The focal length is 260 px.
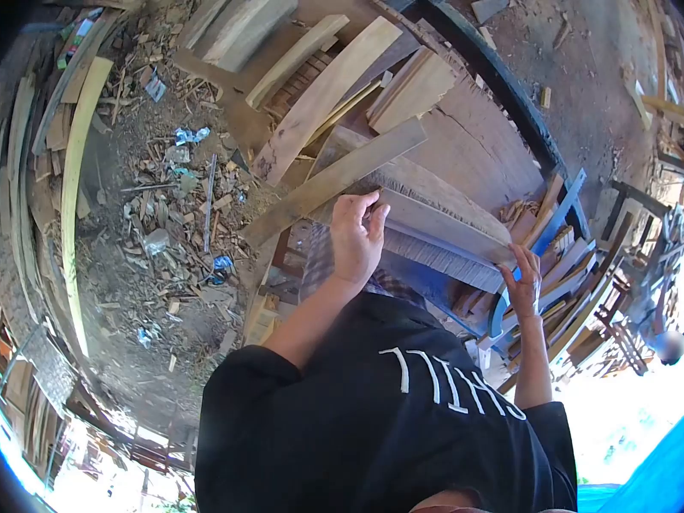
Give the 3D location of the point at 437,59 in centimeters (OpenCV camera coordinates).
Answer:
(16.1, -34.6, 34.2)

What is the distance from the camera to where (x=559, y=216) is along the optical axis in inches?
18.92

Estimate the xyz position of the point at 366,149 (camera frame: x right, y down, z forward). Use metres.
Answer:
(0.033, -0.151, 0.350)

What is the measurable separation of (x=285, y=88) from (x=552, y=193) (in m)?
0.625

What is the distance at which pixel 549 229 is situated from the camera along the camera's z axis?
1.593ft

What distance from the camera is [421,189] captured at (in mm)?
394

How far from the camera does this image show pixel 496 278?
48.3 centimetres

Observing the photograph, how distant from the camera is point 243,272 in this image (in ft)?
4.263

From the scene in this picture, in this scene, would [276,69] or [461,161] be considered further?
[461,161]

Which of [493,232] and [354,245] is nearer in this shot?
[354,245]

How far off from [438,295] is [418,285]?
6.8cm

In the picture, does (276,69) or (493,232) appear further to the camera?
(493,232)

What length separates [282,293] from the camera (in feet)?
2.718

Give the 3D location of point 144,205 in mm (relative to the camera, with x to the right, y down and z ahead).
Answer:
(-1030, -262, 1070)

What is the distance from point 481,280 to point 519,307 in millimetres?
105

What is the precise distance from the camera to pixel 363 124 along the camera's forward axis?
15.99 inches

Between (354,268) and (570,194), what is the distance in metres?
0.611

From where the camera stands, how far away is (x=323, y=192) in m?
0.372

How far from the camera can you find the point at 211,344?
1.642 metres

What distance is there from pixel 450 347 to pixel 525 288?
198 mm

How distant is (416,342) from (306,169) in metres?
0.326
